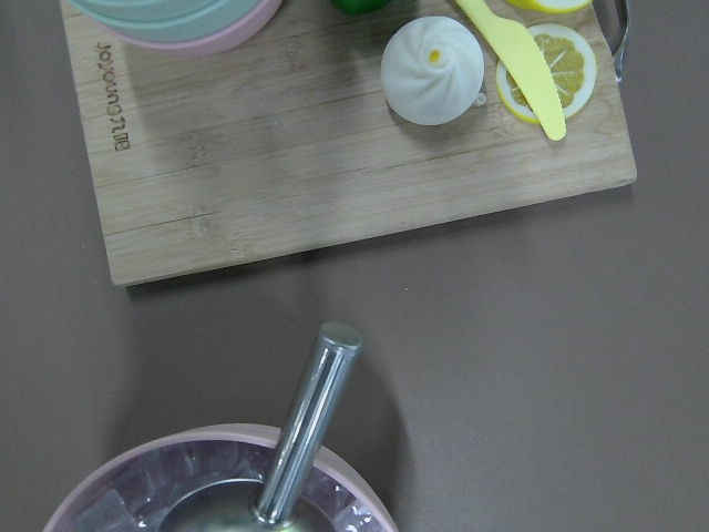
The range from the camera to the surface at 447,103 is 286 millimetres.
From where the picture was taken, the surface at 378,154 is about 314 millimetres away.
The surface at 294,226 appears at a camera distance of 318 millimetres.
